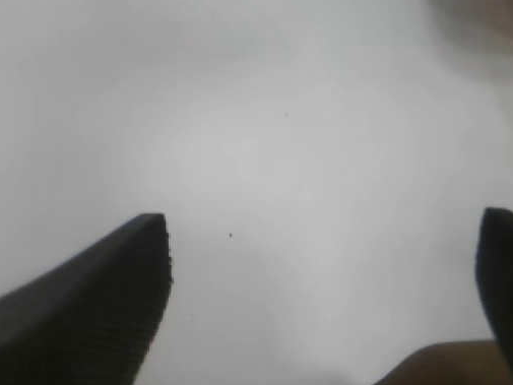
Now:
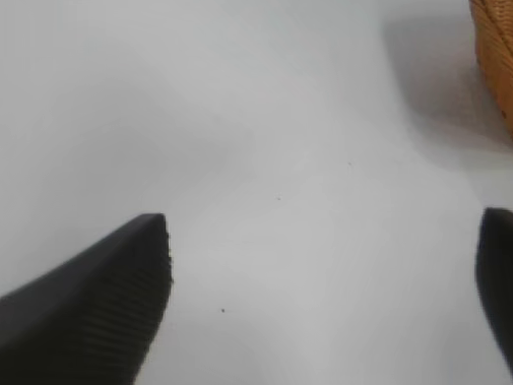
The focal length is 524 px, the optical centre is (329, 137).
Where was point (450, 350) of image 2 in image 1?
[465, 277]
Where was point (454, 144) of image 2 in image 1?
[482, 50]
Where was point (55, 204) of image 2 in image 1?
[45, 117]
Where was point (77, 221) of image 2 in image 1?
[70, 137]
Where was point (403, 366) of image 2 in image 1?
[416, 292]
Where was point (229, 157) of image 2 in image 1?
[231, 65]
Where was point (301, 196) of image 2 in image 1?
[310, 110]
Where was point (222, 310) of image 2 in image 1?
[230, 233]
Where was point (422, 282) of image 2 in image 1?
[439, 206]
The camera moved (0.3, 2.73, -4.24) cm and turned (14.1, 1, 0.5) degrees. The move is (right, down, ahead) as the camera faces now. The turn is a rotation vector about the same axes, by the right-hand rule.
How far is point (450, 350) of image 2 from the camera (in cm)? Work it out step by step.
Match in image 1: (465, 277)
Lens distortion: small
Corrected for the turn = (465, 277) rotated by (-14.1, -1, -0.5) degrees = (471, 426)
Parallax in y = 426 - 350 = 76 px
Pixels from centre = 426 - 137 = 289 px
Depth = (focal length * move down - pixels from centre * move ahead) / parallax = (524 * 2.73 - 289 * (-4.24)) / 76 = (1430.52 - (-1225.36)) / 76 = 2655.88 / 76 = 34.9 cm
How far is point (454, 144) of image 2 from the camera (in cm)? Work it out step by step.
Match in image 1: (482, 50)
Lens distortion: small
Corrected for the turn = (482, 50) rotated by (-14.1, -1, -0.5) degrees = (470, 179)
Parallax in y = 179 - 144 = 35 px
Pixels from centre = 179 - 137 = 42 px
Depth = (focal length * move down - pixels from centre * move ahead) / parallax = (524 * 2.73 - 42 * (-4.24)) / 35 = (1430.52 - (-178.08)) / 35 = 1608.6 / 35 = 46.0 cm
